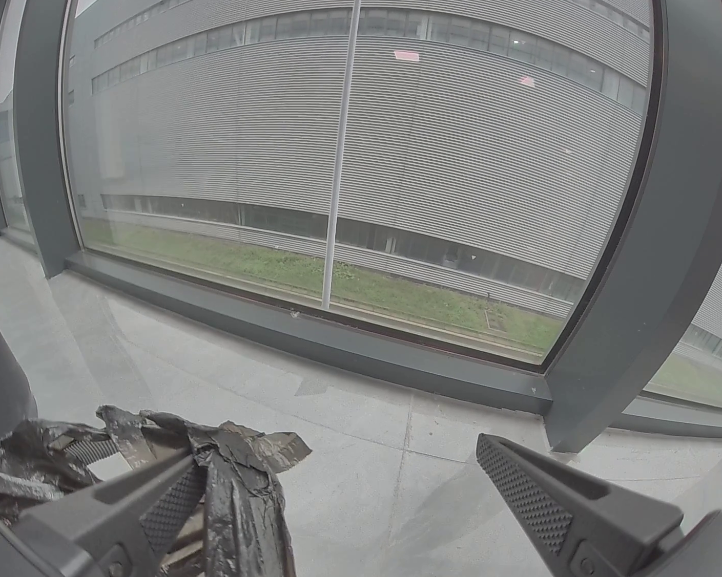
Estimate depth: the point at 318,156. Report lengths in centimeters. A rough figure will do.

It's 41 cm away.

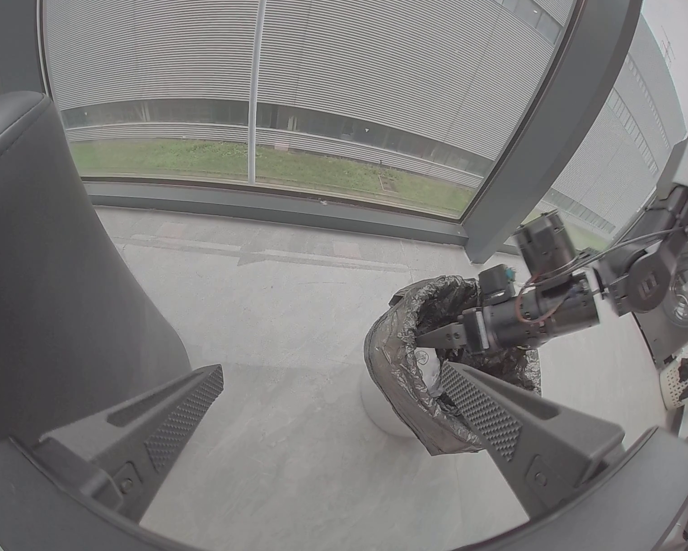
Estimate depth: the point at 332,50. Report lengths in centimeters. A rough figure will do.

It's 37 cm away.

